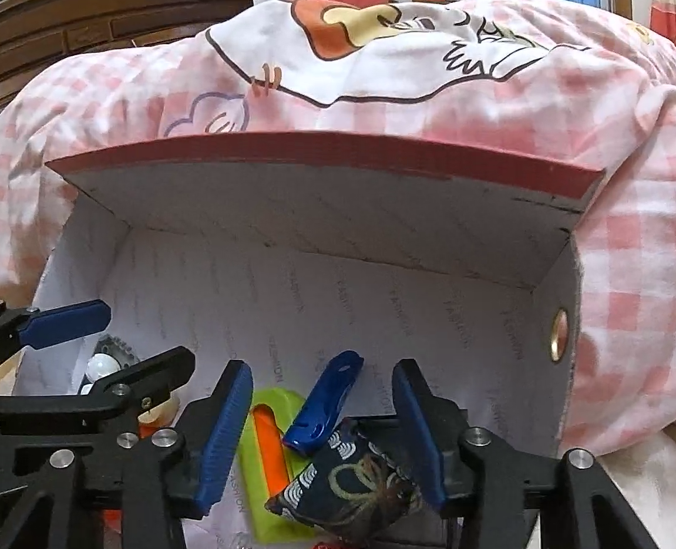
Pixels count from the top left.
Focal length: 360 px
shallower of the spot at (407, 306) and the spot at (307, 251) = the spot at (407, 306)
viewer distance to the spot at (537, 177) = 8.3 cm
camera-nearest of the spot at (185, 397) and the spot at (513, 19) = the spot at (185, 397)
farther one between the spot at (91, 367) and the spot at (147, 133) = the spot at (147, 133)
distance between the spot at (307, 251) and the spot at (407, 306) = 6.2 cm
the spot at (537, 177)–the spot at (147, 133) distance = 23.9 cm
